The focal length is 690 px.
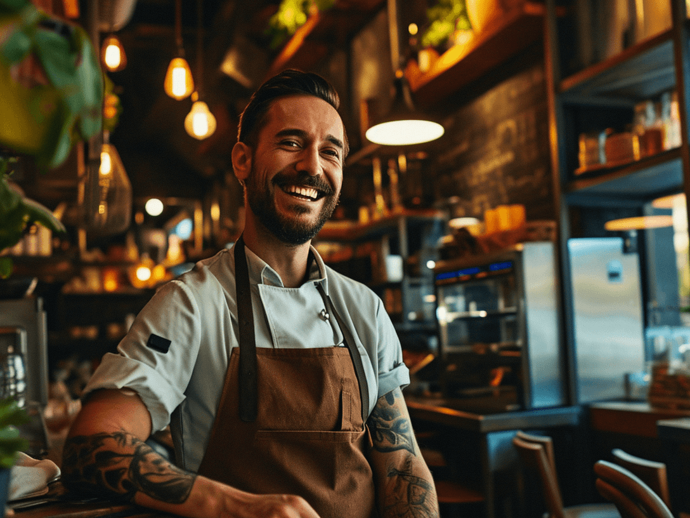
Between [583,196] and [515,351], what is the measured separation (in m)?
0.86

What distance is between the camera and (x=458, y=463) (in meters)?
3.61

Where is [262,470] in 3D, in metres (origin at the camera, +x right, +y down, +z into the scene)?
(-0.17, 0.43, 1.42)

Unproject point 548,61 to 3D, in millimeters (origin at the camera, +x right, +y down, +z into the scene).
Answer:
(1032, -1000, 3516)

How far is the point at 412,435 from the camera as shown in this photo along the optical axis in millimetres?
1655

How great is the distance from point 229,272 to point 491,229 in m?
2.40

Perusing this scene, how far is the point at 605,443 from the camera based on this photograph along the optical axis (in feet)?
11.0

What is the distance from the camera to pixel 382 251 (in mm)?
4707

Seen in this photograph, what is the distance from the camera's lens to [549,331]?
11.2 ft

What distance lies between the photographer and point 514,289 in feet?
11.2

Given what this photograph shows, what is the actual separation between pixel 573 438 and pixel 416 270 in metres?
1.57

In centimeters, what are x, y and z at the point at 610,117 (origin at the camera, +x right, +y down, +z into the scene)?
(143, -76, 374)

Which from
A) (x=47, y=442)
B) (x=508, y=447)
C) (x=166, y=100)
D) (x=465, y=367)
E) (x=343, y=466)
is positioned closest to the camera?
(x=343, y=466)

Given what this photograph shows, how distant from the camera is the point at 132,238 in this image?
10.3 metres

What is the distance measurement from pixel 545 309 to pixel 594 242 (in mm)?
442

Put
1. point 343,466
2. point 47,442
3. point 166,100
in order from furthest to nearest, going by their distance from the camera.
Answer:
1. point 166,100
2. point 47,442
3. point 343,466

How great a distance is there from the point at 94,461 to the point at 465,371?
2.77m

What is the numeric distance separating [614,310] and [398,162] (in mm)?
1959

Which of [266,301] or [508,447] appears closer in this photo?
[266,301]

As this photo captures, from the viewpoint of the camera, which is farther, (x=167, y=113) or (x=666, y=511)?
(x=167, y=113)

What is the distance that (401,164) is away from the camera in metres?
4.89

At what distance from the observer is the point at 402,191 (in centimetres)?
471

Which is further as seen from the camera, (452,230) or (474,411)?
(452,230)
